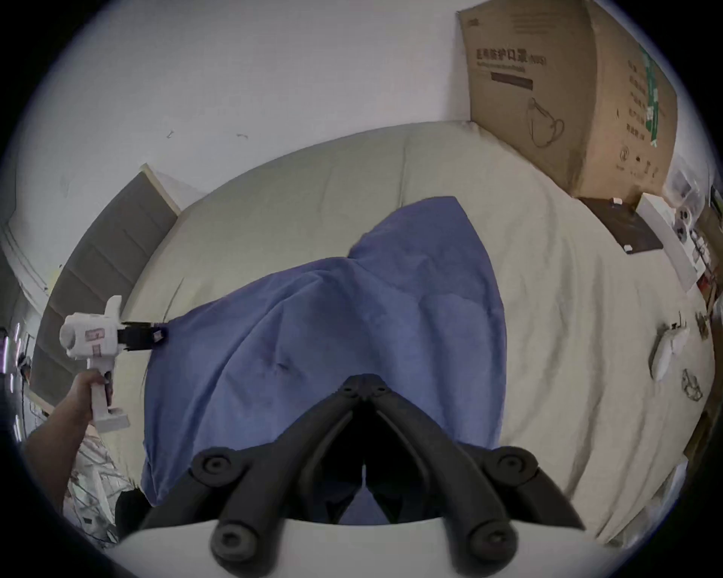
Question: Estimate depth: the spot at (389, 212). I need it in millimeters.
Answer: 331 mm

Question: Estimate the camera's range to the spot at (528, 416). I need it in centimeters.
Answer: 13.4 cm

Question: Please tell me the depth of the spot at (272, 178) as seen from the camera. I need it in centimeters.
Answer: 58.9 cm

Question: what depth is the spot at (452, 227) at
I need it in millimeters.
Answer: 275 mm

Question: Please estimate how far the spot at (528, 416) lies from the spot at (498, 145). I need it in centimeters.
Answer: 64.7 cm

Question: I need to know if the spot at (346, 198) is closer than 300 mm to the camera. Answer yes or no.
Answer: no

